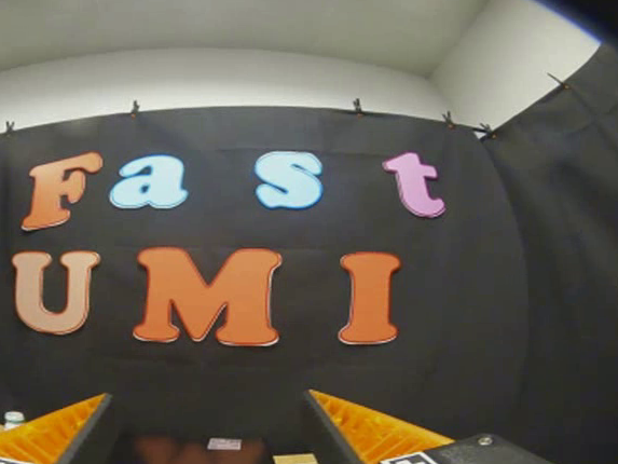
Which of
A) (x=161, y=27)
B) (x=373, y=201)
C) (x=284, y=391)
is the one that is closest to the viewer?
(x=284, y=391)

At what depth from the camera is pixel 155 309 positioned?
0.78 m

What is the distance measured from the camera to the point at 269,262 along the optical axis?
86.7cm

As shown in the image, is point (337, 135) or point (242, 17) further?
point (242, 17)

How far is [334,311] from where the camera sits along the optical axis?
0.86 m

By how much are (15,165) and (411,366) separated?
137.6 centimetres

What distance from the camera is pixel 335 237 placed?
0.92 meters

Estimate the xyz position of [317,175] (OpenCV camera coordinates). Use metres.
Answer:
(0.029, -0.179, 0.975)

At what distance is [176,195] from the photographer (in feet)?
2.91

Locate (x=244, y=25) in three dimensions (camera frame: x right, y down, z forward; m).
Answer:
(-0.278, -1.502, 1.838)

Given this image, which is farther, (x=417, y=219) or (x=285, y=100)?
(x=285, y=100)

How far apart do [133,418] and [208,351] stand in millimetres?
289

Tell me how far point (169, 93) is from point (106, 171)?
1090 millimetres

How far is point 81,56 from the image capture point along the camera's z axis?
168.1 centimetres

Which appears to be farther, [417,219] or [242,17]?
[242,17]

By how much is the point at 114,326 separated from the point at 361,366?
0.64 meters

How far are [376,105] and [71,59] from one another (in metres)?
1.94

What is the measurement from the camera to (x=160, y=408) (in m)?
0.70

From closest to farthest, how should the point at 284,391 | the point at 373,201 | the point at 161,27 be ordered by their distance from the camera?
1. the point at 284,391
2. the point at 373,201
3. the point at 161,27

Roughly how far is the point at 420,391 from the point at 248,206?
730mm

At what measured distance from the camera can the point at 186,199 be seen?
0.89 meters

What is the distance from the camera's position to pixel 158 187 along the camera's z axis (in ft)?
2.90

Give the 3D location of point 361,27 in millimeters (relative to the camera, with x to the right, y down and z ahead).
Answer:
(465, -1541, 1946)
